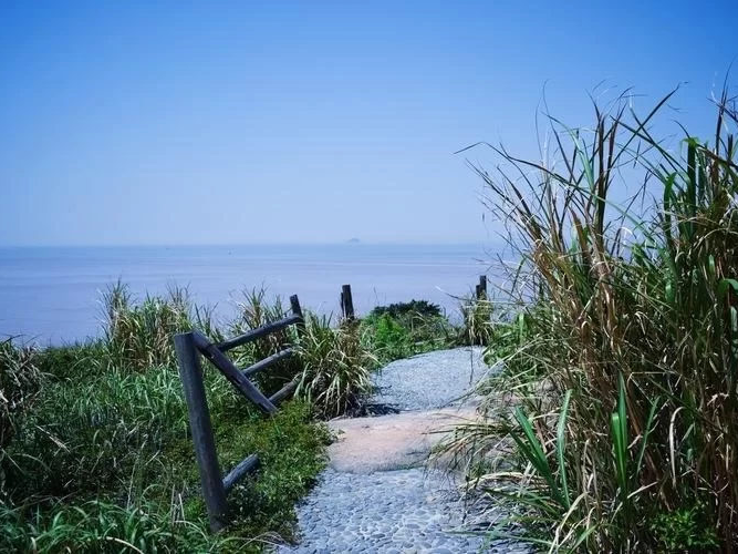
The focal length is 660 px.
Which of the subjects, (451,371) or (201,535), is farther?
(451,371)

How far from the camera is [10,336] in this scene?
5460 mm

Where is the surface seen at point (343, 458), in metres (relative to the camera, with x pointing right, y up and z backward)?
(-0.19, -1.35, -4.90)

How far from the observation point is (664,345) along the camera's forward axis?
8.02 ft

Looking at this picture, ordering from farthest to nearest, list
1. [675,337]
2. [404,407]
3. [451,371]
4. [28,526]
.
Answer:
[451,371] > [404,407] > [28,526] > [675,337]

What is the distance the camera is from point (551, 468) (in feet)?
9.70

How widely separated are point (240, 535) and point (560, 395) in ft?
6.66

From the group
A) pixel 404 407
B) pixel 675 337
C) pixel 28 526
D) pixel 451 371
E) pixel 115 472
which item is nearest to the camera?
pixel 675 337

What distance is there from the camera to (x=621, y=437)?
89.1 inches

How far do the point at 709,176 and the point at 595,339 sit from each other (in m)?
0.73

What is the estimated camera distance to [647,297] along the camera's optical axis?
2.35 metres

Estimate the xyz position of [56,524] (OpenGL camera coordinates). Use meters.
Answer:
(-1.49, -1.18, -3.16)

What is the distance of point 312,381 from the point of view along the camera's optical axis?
6640 millimetres

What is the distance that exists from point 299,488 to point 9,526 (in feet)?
5.76

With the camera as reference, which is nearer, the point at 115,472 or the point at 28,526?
the point at 28,526

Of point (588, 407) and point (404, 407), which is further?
point (404, 407)

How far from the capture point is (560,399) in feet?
9.63

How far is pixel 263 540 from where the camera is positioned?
3.66m

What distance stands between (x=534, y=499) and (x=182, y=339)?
2.21 meters

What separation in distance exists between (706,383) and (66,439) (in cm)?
463

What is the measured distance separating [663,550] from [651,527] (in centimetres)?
8

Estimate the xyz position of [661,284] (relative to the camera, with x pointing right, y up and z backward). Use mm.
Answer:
(1113, -28, -2482)

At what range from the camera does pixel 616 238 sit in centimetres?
270
